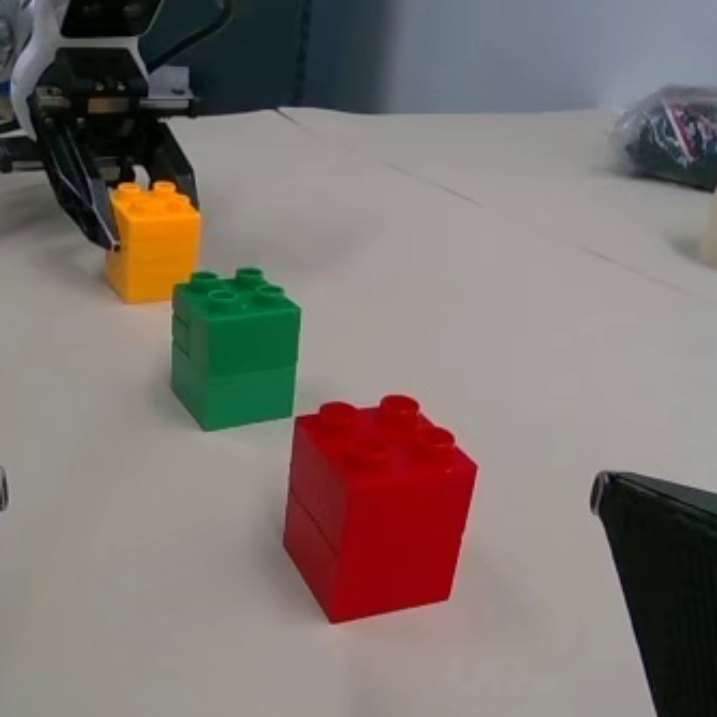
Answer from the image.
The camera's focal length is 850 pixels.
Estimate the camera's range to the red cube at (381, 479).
17.7 cm

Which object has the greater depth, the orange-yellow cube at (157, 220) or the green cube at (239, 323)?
the orange-yellow cube

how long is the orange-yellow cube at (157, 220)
4.7 cm

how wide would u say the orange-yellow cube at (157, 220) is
3.2 cm

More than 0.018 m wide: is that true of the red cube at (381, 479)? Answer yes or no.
yes

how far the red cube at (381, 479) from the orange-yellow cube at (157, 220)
19.8 cm

